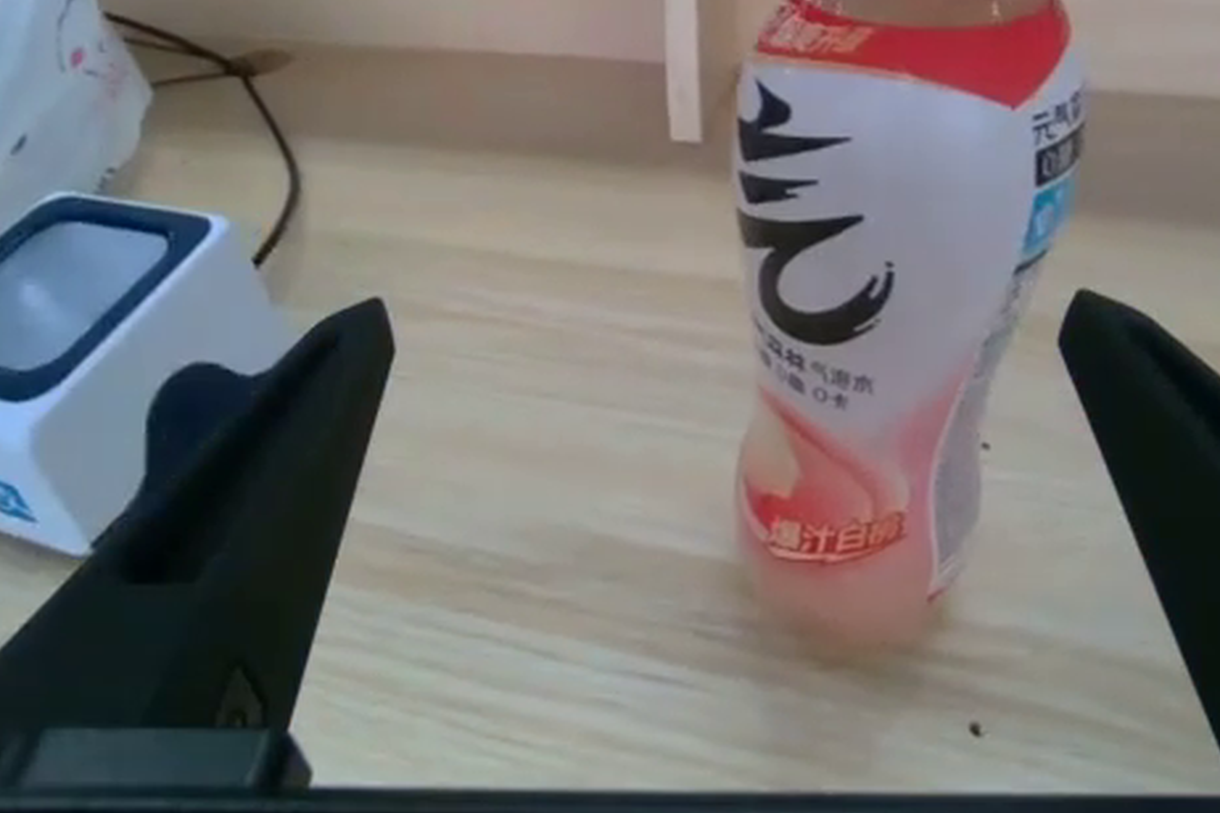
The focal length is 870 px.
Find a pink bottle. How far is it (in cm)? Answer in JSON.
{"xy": [899, 278], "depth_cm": 15.3}
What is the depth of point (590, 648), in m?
0.256
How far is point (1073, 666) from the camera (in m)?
0.242
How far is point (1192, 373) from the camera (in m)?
0.101
